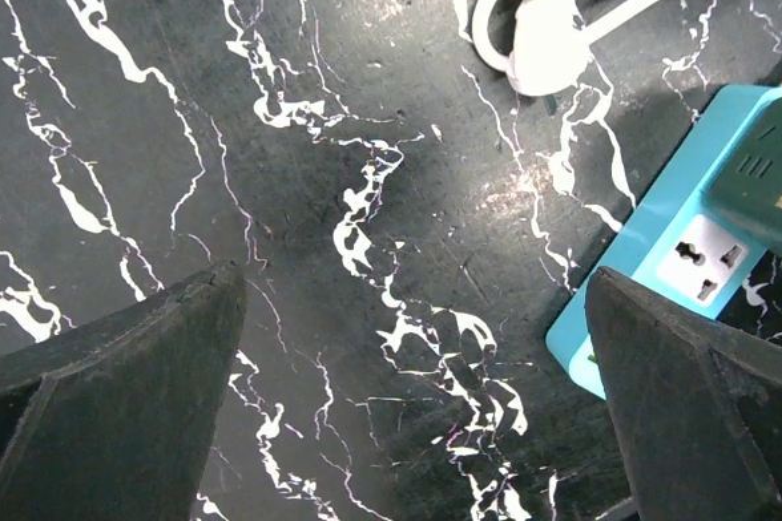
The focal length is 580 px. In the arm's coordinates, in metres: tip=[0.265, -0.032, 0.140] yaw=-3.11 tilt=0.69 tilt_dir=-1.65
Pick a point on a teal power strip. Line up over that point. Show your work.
Teal power strip: at (639, 255)
Going straight down, the gripper lands at: (393, 193)
Offset right in the picture ≈ 0.109 m
Offset up in the picture ≈ -0.025 m
Picture right, in the arm's axes = (cos(yaw), sin(yaw)) = (cos(-3.11), sin(-3.11)) = (-1.000, -0.032)
Picture up, in the arm's axes = (-sin(yaw), cos(yaw)) = (0.032, -1.000)
Move = offset right × picture right + offset up × picture up = 0.109 × (-1.000, -0.032) + (-0.025) × (0.032, -1.000) = (-0.110, 0.022) m
Target = tip + move = (0.265, -0.032) + (-0.110, 0.022) = (0.155, -0.010) m
Length of the move = √((-0.110)² + 0.022²) = 0.112 m
Lined up to begin with (within 0.02 m)? 0.112 ≥ 0.02, so no
